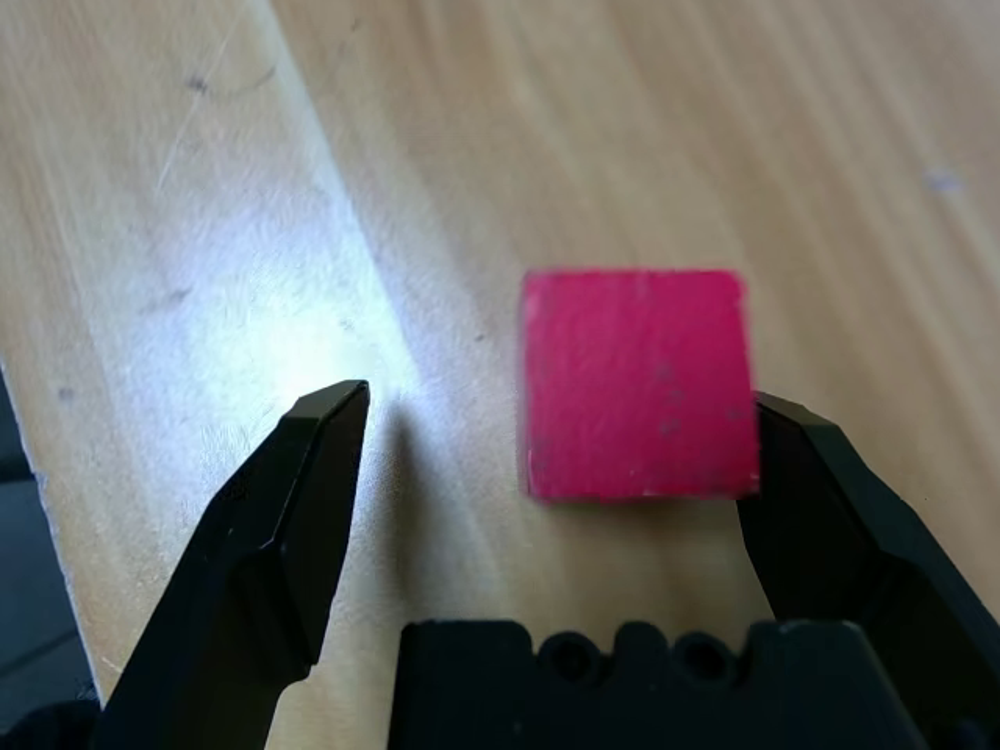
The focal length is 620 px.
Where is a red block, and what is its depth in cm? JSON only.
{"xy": [641, 410], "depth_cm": 10.7}
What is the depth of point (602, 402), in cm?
10.7
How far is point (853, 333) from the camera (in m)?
0.139
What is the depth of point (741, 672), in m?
0.060
